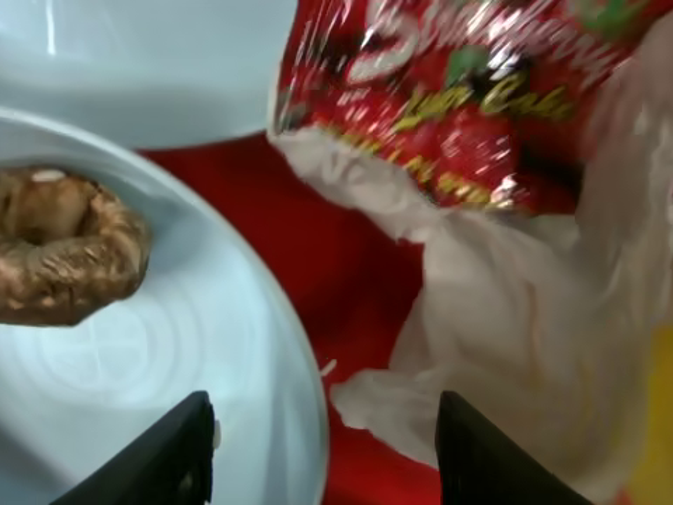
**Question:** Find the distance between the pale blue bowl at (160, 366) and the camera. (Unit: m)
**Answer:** 0.13m.

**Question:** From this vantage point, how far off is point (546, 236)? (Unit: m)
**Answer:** 0.09m.

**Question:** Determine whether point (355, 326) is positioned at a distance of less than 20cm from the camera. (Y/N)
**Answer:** Y.

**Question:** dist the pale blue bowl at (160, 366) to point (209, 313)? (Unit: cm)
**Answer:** 2cm.

